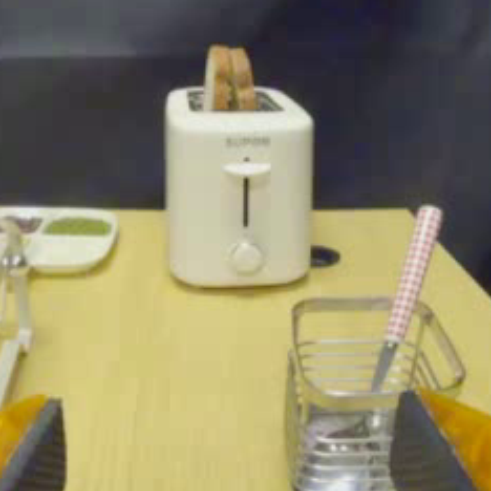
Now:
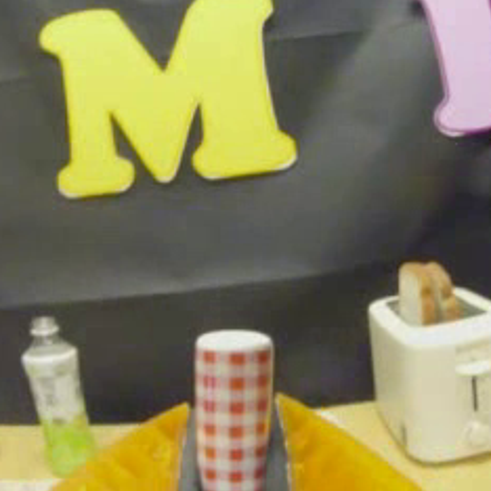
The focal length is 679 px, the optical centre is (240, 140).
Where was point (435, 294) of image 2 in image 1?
[232, 82]
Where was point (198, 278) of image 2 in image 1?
[12, 46]
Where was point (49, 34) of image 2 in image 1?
out of view
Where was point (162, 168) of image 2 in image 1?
out of view
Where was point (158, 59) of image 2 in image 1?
out of view
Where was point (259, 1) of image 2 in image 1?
out of view
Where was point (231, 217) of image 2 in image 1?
out of view
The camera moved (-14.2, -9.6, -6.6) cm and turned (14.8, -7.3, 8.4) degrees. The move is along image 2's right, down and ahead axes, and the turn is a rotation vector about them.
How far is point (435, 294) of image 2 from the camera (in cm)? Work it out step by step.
Match in image 1: (232, 82)
Lens distortion: too large to triangulate
Depth by eye ≈ 69.9 cm
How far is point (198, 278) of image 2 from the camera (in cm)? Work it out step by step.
Match in image 1: (12, 46)
Lens distortion: too large to triangulate
Depth by eye ≈ 97.5 cm
